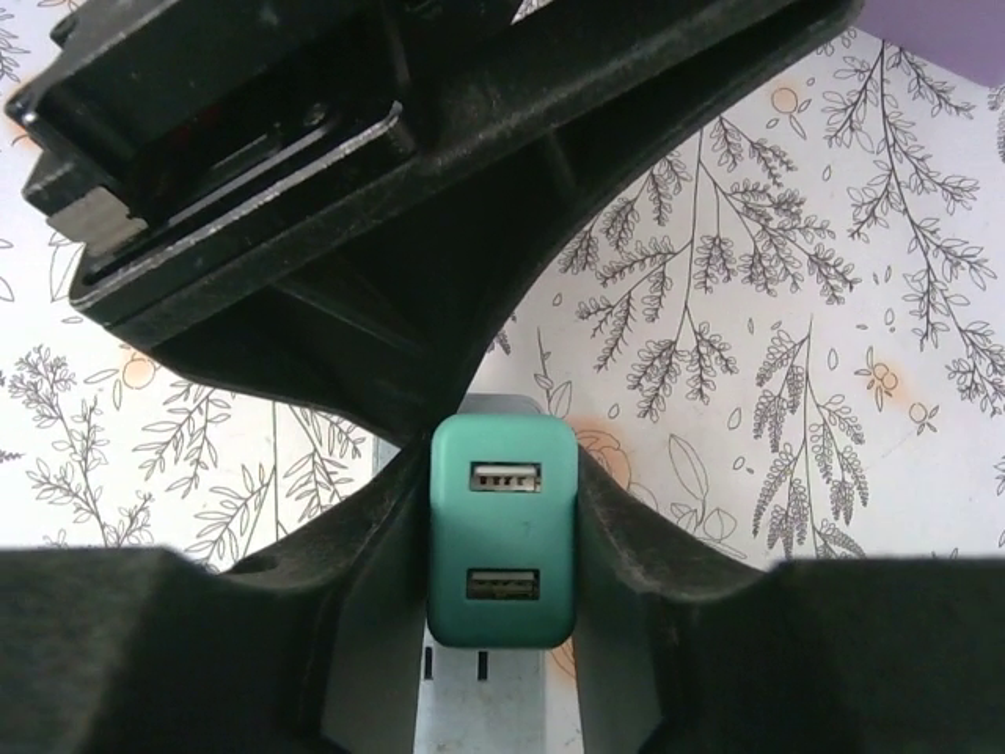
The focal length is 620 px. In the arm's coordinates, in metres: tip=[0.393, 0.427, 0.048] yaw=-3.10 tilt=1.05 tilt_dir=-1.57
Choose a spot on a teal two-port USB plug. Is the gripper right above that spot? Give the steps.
Teal two-port USB plug: at (503, 531)
Going straight down, the gripper lands at: (498, 453)
Offset right in the picture ≈ -0.002 m
Offset up in the picture ≈ -0.015 m
Picture right, in the arm's axes = (cos(yaw), sin(yaw)) = (cos(-3.10), sin(-3.10)) = (-0.999, -0.042)
Picture up, in the arm's axes = (-sin(yaw), cos(yaw)) = (0.042, -0.999)
Move = offset right * picture right + offset up * picture up = -0.002 * (-0.999, -0.042) + (-0.015) * (0.042, -0.999) = (0.001, 0.015) m
Goal = tip + move = (0.393, 0.427) + (0.001, 0.015) = (0.394, 0.442) m
Length of the move = sqrt(0.001^2 + 0.015^2) = 0.015 m
Lined up (within 0.02 m)? 0.015 < 0.02, so yes
